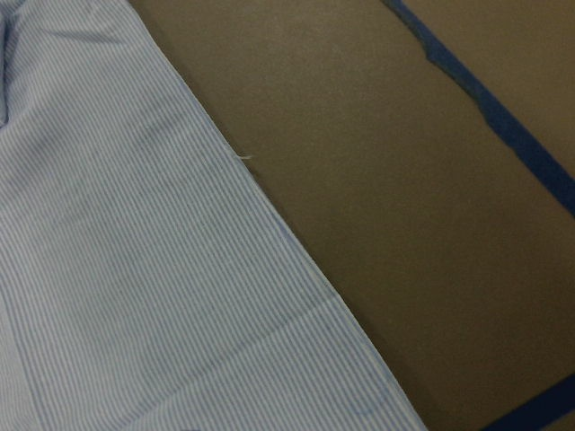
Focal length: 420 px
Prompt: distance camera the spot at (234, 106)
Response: approximately 21.9 cm

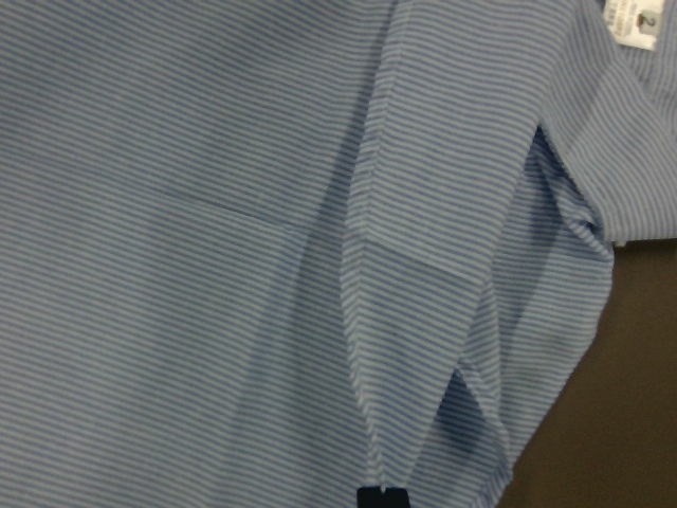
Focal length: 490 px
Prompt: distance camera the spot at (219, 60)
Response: approximately 18.6 cm

